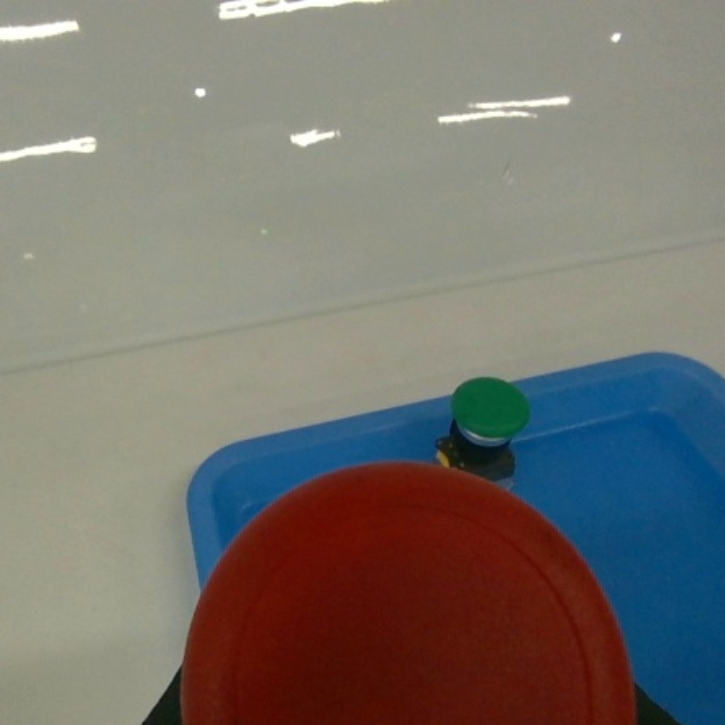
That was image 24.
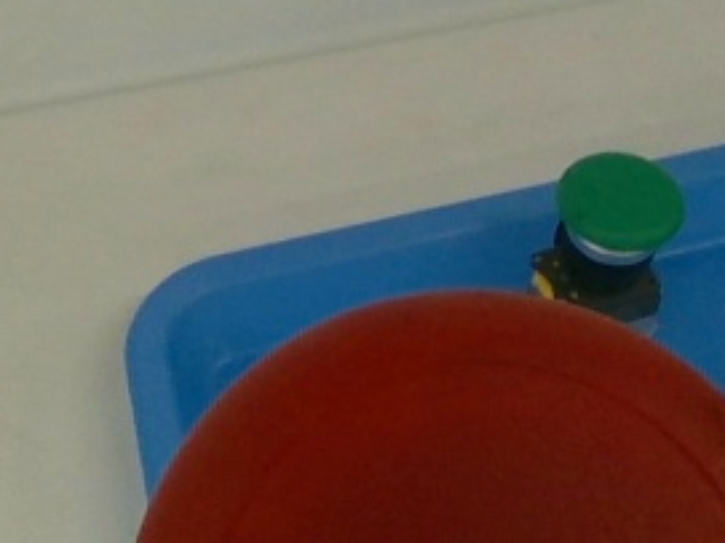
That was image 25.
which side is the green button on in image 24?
right

